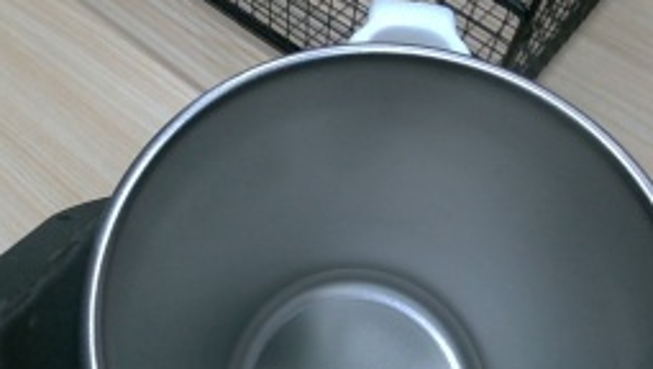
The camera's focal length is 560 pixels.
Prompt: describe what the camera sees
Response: A close-up view into a round grey container with a shiny metal rim and a white handle-like part, with black wire mesh and a light wood-grain surface behind it.

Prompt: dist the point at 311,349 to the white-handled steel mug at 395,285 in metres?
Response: 0.021

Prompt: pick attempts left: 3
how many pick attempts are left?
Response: There are 3 pick attempts left.

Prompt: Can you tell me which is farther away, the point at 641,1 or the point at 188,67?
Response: point at 641,1

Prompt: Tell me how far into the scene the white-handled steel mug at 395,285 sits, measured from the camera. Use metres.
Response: 0.112

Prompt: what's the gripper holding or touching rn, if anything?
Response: Can't tell, no clear grip visible

